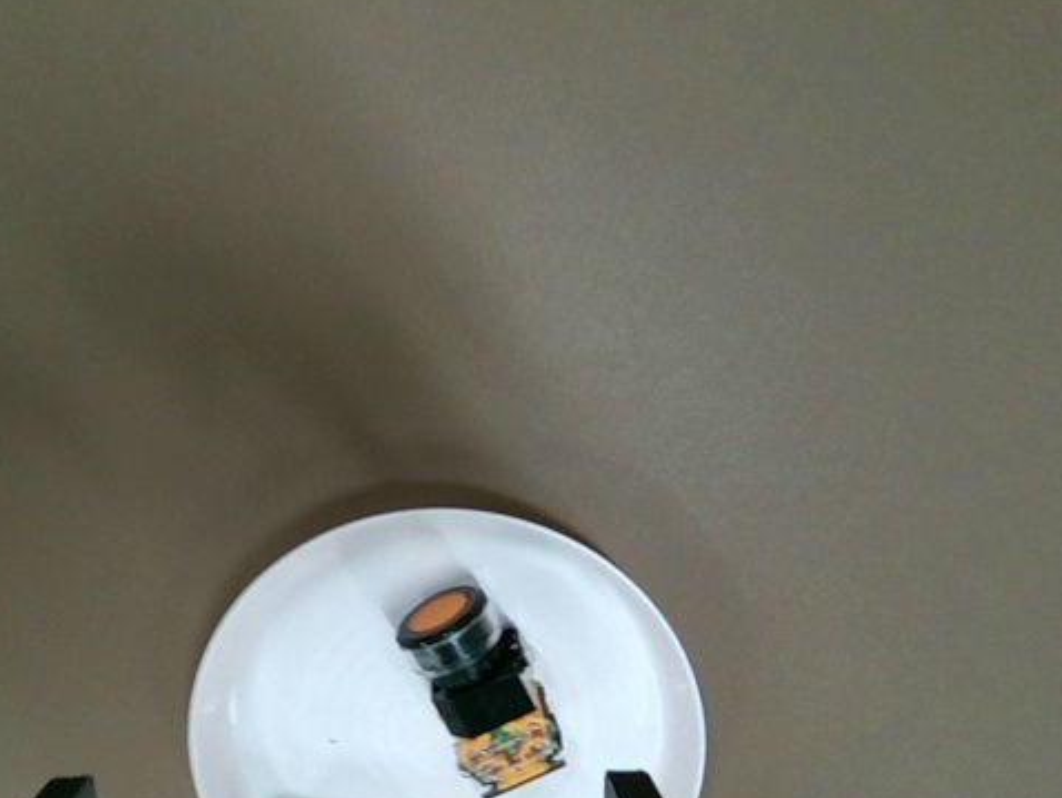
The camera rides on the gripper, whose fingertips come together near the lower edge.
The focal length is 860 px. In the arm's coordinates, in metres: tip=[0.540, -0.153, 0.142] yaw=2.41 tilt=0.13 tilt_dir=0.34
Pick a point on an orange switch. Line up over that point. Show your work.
Orange switch: at (474, 683)
Spot straight below the gripper: (398, 551)
Gap right in the picture ≈ 0.027 m
Gap up in the picture ≈ -0.039 m
Picture right, in the arm's axes = (cos(yaw), sin(yaw)) = (cos(2.41), sin(2.41)) = (-0.744, 0.668)
Picture up, in the arm's axes = (-sin(yaw), cos(yaw)) = (-0.668, -0.744)
Move = gap right × picture right + gap up × picture up = 0.027 × (-0.744, 0.668) + (-0.039) × (-0.668, -0.744) = (0.006, 0.047) m
New position = tip + move = (0.540, -0.153) + (0.006, 0.047) = (0.546, -0.106) m
Length of the move = √(0.006² + 0.047²) = 0.047 m
Lined up to begin with (within 0.02 m)? 0.047 ≥ 0.02, so no
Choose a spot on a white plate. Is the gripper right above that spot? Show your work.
White plate: at (292, 694)
Spot straight below the gripper: (398, 551)
Gap right in the picture ≈ -0.041 m
Gap up in the picture ≈ -0.058 m
Picture right, in the arm's axes = (cos(yaw), sin(yaw)) = (cos(2.41), sin(2.41)) = (-0.744, 0.668)
Picture up, in the arm's axes = (-sin(yaw), cos(yaw)) = (-0.668, -0.744)
Move = gap right × picture right + gap up × picture up = -0.041 × (-0.744, 0.668) + (-0.058) × (-0.668, -0.744) = (0.069, 0.016) m
New position = tip + move = (0.540, -0.153) + (0.069, 0.016) = (0.609, -0.137) m
Length of the move = √(0.069² + 0.016²) = 0.071 m
Lined up (within 0.02 m)? 0.071 ≥ 0.02, so no
